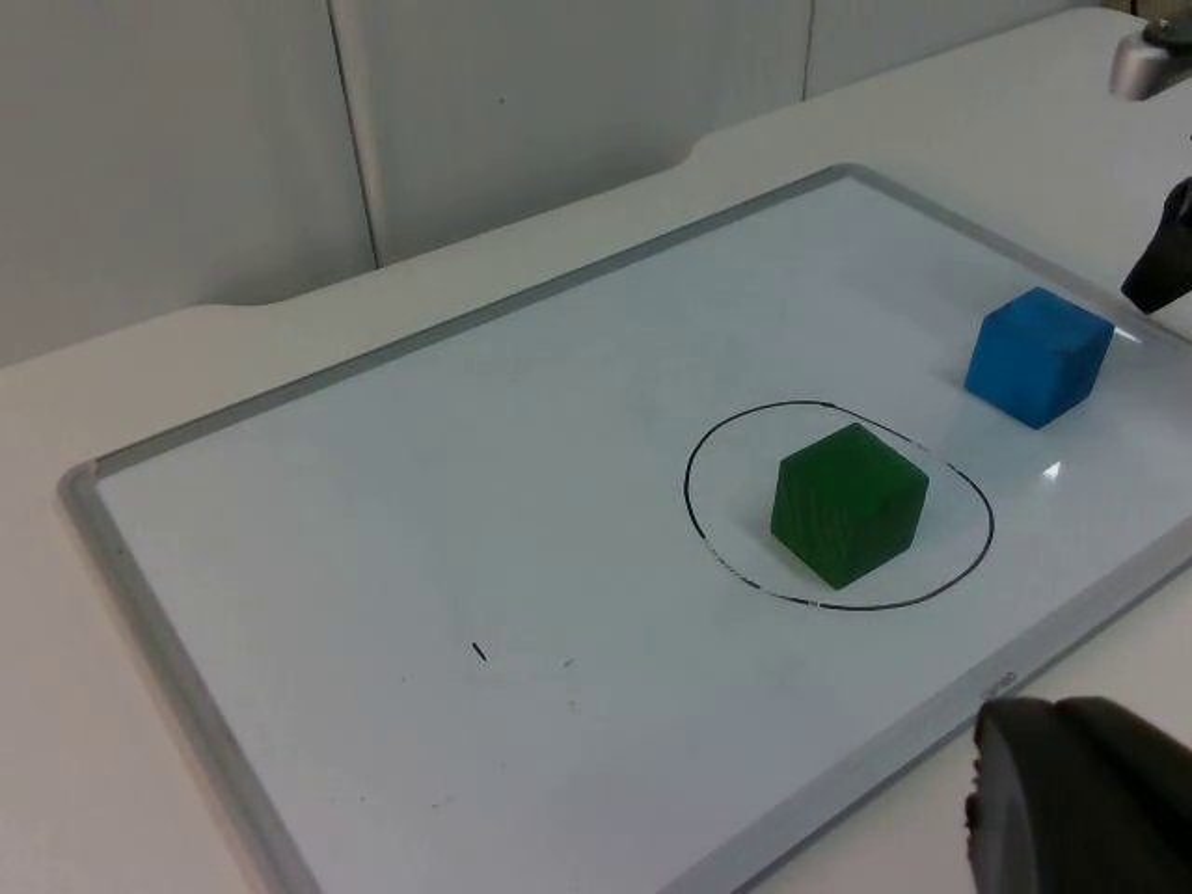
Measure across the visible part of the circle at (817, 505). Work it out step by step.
Actual size ≈ 15.3 cm
Edge pixels: (691, 451), (972, 572)
Apparent size = √((972 − 691)² + (572 − 451)²) = 306 px
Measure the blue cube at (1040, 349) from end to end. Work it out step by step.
Actual size ≈ 6.5 cm
Edge pixels: (1008, 412), (1066, 300)
Apparent size = √((1066 − 1008)² + (412 − 300)²) = 126 px
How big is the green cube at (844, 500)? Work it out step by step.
Actual size ≈ 7.0 cm
Edge pixels: (792, 455), (902, 550)
Apparent size = √((902 − 792)² + (550 − 455)²) = 145 px
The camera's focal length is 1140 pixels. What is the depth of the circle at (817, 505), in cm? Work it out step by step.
Distance from the camera = focal length × actual size ÷ apparent size = 1140 × 15.3 ÷ 306 = 57.0 cm
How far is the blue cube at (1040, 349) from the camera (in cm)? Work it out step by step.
Distance from the camera = focal length × actual size ÷ apparent size = 1140 × 6.5 ÷ 126 = 58.8 cm
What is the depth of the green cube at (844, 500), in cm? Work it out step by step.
Distance from the camera = focal length × actual size ÷ apparent size = 1140 × 7.0 ÷ 145 = 55.0 cm
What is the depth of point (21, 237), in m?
0.645
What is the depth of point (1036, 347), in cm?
58.7
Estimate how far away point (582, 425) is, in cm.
62.4
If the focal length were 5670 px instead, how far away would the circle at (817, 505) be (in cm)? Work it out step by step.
Distance from the camera = focal length × actual size ÷ apparent size = 5670 × 15.3 ÷ 306 = 283.5 cm
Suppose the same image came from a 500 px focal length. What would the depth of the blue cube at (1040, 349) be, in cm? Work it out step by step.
Distance from the camera = focal length × actual size ÷ apparent size = 500 × 6.5 ÷ 126 = 25.8 cm
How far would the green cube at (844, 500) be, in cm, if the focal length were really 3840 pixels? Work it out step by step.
Distance from the camera = focal length × actual size ÷ apparent size = 3840 × 7.0 ÷ 145 = 185.4 cm
